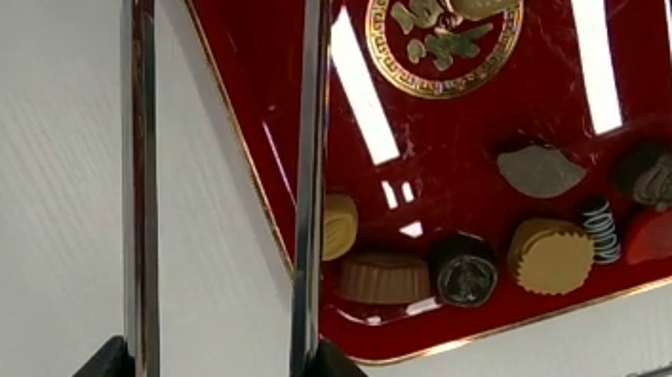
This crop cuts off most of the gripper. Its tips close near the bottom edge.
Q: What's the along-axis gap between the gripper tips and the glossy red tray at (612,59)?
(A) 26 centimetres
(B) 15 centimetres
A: B
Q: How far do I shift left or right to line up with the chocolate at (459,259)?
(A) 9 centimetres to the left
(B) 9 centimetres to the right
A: B
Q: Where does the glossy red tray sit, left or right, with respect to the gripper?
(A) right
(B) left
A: A
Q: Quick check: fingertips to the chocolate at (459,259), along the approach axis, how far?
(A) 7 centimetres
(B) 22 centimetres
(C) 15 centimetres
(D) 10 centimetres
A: D
